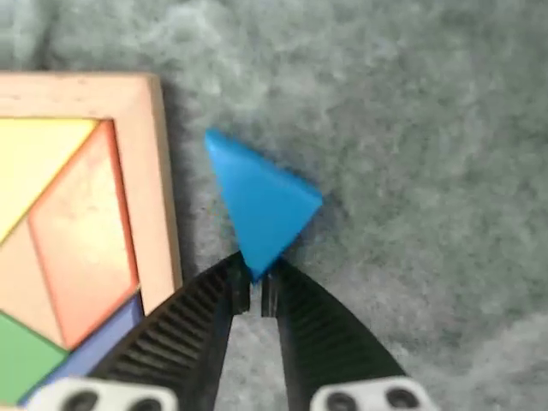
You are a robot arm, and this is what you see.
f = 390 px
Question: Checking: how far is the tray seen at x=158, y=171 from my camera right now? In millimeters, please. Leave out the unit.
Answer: 100

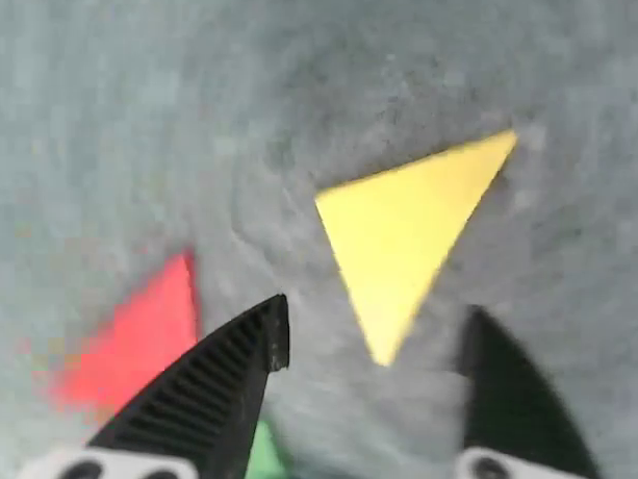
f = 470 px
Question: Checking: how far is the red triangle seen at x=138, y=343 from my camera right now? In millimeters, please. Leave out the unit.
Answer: 204

